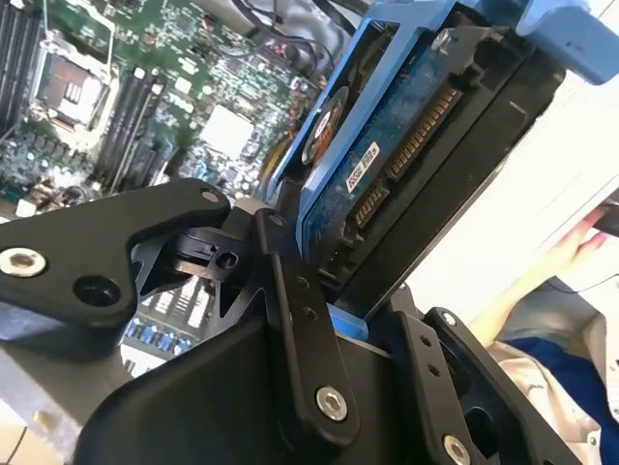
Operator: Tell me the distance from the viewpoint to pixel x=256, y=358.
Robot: Around 7.3 cm.
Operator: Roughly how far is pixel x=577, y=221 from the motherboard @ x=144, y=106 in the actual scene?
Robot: Roughly 56.1 cm in a straight line.
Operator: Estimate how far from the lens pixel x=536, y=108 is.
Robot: The camera is 8.0 cm from pixel x=536, y=108.
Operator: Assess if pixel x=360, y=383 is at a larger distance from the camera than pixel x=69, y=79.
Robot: no
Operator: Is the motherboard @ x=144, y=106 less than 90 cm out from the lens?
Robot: yes
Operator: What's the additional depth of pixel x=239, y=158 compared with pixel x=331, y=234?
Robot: 33.0 cm behind.
